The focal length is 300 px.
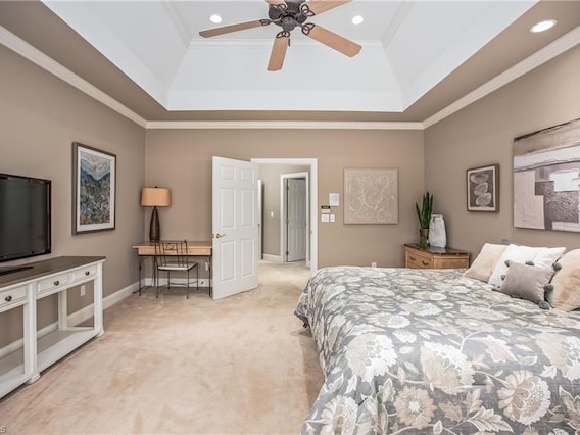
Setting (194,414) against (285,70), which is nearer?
(194,414)

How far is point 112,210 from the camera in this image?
3.81 metres

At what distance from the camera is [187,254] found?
13.7 feet

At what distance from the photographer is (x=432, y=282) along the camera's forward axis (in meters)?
2.38

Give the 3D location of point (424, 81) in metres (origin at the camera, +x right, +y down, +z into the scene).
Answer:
(1.58, -1.61, 3.56)

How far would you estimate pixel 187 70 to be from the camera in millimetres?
3860

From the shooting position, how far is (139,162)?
177 inches

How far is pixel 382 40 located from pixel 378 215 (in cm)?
239

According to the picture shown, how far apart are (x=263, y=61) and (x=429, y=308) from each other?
340 centimetres

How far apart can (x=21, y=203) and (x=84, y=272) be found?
0.73 metres

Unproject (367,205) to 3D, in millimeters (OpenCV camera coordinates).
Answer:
(1208, -186, 4727)

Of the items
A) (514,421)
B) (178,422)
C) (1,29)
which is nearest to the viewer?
(514,421)

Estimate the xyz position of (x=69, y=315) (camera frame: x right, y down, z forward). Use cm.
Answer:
(-224, 99, 306)

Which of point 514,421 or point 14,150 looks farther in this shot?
point 14,150

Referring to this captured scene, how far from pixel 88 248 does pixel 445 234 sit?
4379 millimetres

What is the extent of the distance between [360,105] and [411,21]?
119 centimetres

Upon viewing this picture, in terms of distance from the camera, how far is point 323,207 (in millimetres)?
4760

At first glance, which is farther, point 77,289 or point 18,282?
point 77,289

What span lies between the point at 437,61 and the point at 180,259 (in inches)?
166

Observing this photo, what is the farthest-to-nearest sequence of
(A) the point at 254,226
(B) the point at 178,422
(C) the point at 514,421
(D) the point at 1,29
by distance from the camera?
(A) the point at 254,226 > (D) the point at 1,29 > (B) the point at 178,422 > (C) the point at 514,421

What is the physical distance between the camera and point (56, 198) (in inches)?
115

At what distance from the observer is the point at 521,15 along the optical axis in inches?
85.6

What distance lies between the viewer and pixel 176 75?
154 inches
